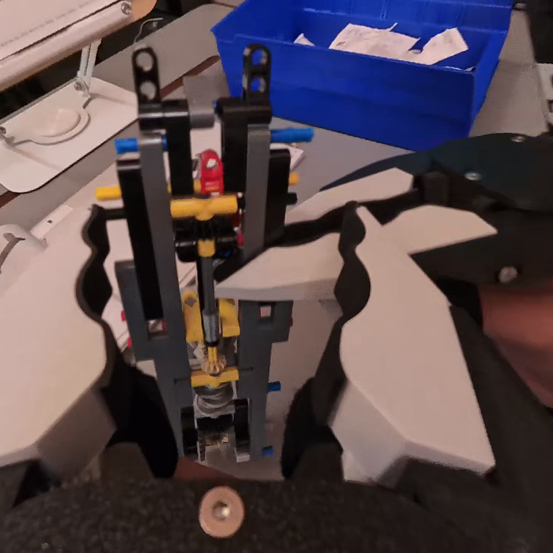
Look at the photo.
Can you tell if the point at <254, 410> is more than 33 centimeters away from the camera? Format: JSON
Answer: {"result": false}
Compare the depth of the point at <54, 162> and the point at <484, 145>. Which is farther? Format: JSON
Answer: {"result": "point at <54, 162>"}
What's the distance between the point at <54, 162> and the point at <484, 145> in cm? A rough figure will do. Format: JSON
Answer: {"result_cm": 46}
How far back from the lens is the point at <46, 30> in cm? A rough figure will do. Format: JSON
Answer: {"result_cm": 33}
